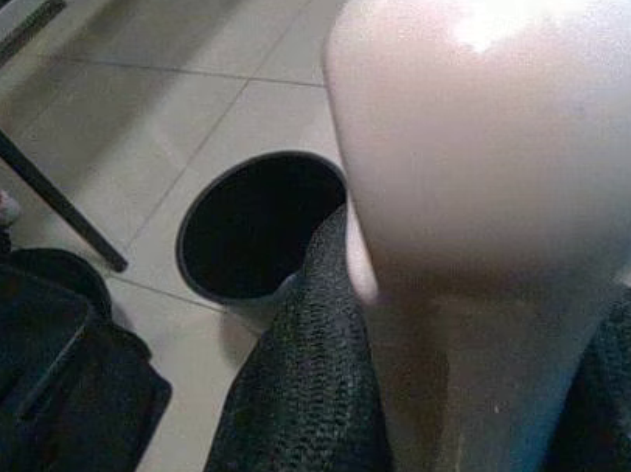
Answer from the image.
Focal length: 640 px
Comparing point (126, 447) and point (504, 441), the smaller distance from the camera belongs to point (504, 441).
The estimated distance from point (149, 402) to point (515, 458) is 38 in.
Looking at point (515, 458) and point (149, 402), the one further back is point (149, 402).
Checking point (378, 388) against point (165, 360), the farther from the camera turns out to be point (165, 360).
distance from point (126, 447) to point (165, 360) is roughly 6 in
